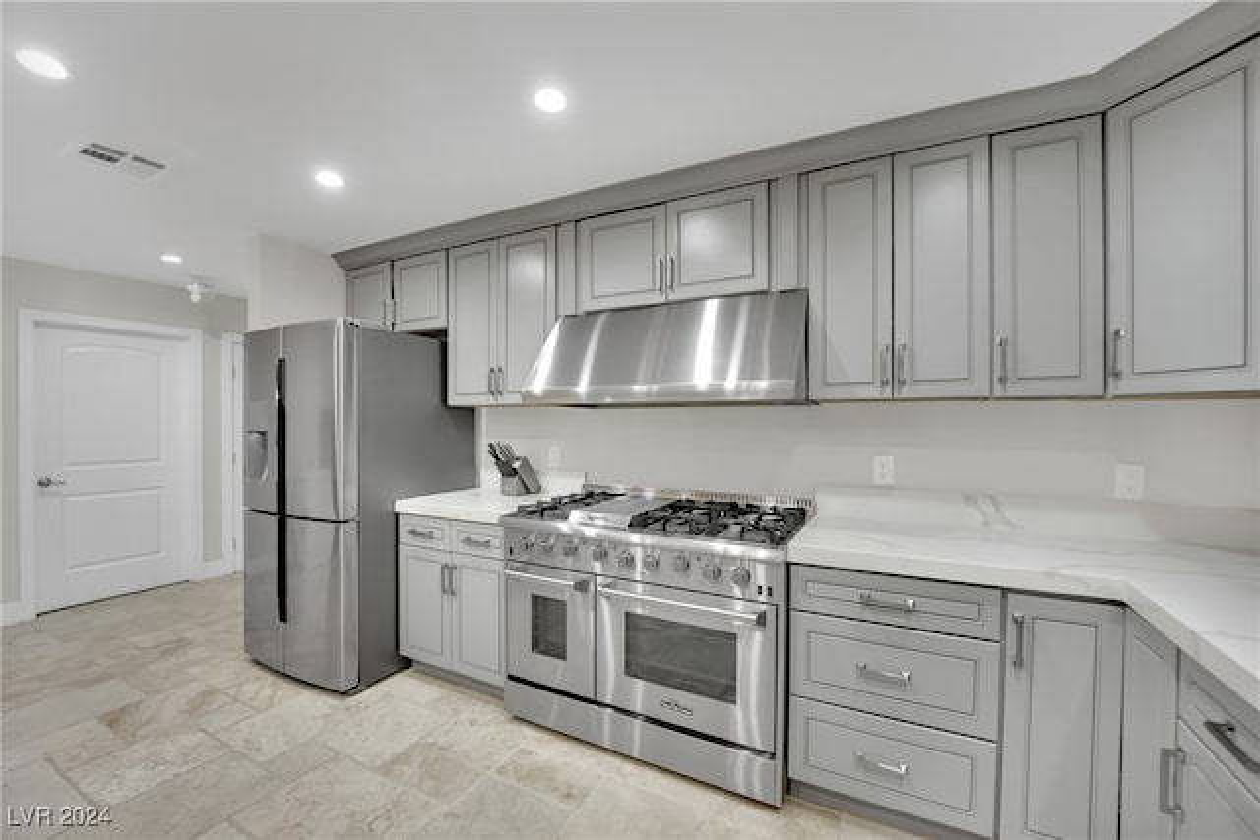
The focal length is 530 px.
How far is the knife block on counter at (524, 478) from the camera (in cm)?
319.3
